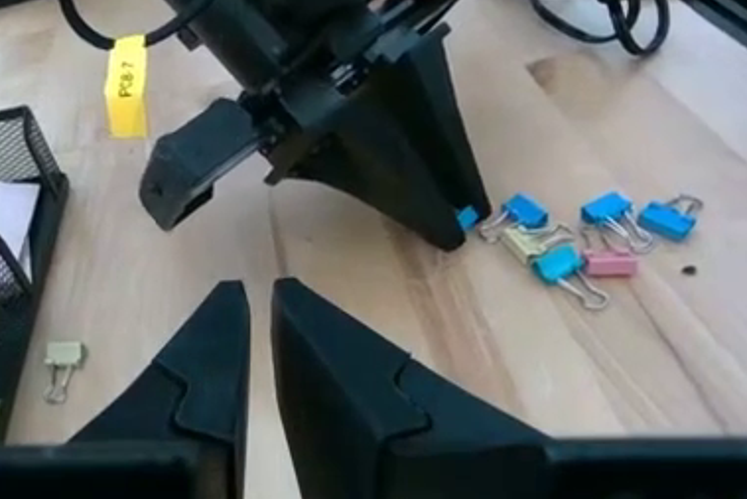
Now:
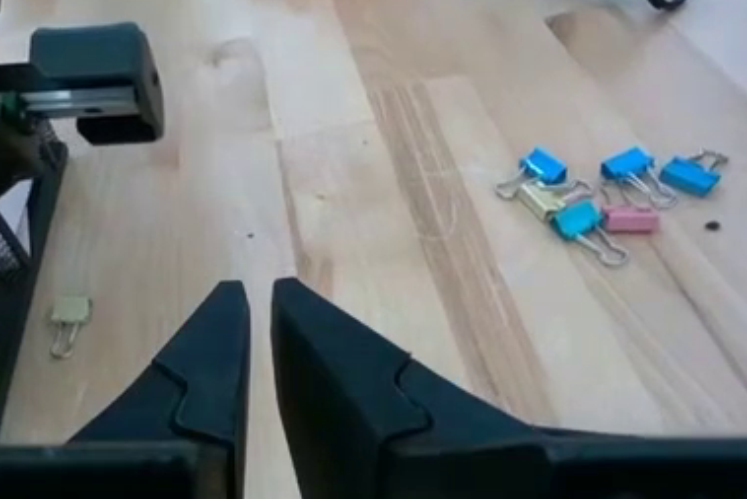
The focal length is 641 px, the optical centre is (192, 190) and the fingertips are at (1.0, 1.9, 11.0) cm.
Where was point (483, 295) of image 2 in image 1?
[469, 340]
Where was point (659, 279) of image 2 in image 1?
[638, 323]
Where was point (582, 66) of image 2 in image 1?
[561, 111]
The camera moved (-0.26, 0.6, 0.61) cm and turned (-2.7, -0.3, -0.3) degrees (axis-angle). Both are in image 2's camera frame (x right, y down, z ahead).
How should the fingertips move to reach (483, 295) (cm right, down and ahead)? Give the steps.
Match in image 1: (469, 340)
Lens distortion: small
Without the rotation = (469, 340) rotated by (2.7, 0.3, 0.3) degrees = (470, 310)
Disparity in y = 310 − 295 = 15 px
Pixels from centre = 310 − 190 = 120 px
Depth = (focal length × move down − pixels from centre × move ahead) ÷ disparity = (641 × 0.6 − 120 × 0.61) ÷ 15 = (384.6 − 73.2) ÷ 15 = 311.4 ÷ 15 = 20.8 cm
Right of the camera = (x − centre x) × depth ÷ focal length = (483 − 192) × 20.8 ÷ 641 = 9.4 cm
Down from the camera = (y − centre y) × depth ÷ focal length = (295 − 190) × 20.8 ÷ 641 = 3.4 cm
From the fingertips = (right, down, depth) − fingertips = (9.4, 3.4, 20.8) − (1.0, 1.9, 11.0) = (8.4, 1.5, 9.8) cm
Between the fingers? no
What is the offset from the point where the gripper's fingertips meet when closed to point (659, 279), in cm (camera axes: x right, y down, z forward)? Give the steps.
Match in image 1: (638, 323)
Lens distortion: small
Without the rotation = (638, 323) rotated by (2.7, 0.3, 0.3) degrees = (638, 295)
Disparity in x = 638 − 659 = -21 px
Pixels from centre = 638 − 192 = 446 px
Depth = (focal length × move right − pixels from centre × move ahead) ÷ disparity = (641 × (-0.26) − 446 × 0.61) ÷ (-21) = (-166.66 − 272.06) ÷ (-21) = -438.72 ÷ (-21) = 20.9 cm
Right of the camera ≈ 15.4 cm
Down from the camera ≈ 2.9 cm
From the fingertips = (right, down, depth) − fingertips = (15.4, 2.9, 20.9) − (1.0, 1.9, 11.0) = (14.4, 1.0, 9.9) cm
Between the fingers? no
